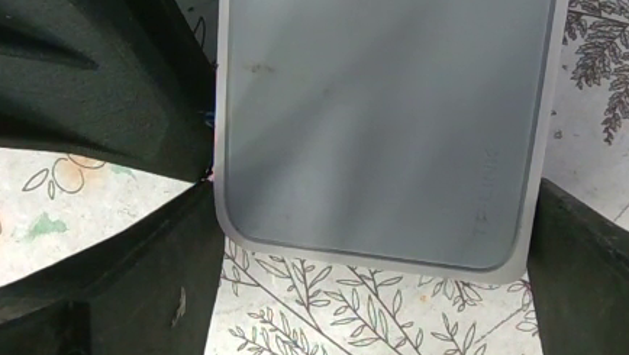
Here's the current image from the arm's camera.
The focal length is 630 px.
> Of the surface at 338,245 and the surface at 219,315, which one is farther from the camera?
The surface at 219,315
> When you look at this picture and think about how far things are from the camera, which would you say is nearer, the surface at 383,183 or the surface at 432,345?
The surface at 383,183
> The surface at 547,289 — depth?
0.126 metres
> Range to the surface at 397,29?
0.121 metres
